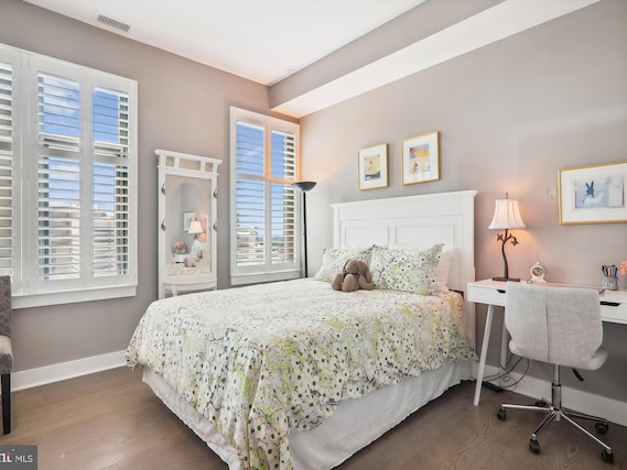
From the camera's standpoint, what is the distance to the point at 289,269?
4754mm

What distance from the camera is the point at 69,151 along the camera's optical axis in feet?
10.1

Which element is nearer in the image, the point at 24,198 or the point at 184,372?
the point at 184,372

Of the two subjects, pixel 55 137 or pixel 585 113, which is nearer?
pixel 585 113

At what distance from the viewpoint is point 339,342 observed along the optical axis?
6.31 feet

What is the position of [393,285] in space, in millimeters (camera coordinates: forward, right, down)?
(2974, 685, 432)

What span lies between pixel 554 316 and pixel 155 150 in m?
3.65

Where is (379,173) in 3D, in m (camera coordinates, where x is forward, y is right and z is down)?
(3.90, 0.74, -0.69)

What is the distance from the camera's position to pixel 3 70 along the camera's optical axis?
9.16 ft

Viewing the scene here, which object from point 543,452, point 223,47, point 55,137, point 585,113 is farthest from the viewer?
point 223,47

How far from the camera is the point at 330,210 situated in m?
4.53

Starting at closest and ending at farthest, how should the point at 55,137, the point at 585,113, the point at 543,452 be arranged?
the point at 543,452 < the point at 585,113 < the point at 55,137

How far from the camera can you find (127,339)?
3446 mm

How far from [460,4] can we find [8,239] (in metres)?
3.99

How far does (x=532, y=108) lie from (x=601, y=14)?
2.25 feet

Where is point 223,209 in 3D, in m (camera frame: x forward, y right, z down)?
(4.14, -1.07, -0.30)

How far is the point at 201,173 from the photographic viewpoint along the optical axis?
3893mm

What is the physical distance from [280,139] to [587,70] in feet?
10.8

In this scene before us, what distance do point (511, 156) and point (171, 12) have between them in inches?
124

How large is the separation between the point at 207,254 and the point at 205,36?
2230 mm

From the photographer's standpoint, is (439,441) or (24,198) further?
(24,198)

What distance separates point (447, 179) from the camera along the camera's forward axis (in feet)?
10.9

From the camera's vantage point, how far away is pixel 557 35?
263 cm
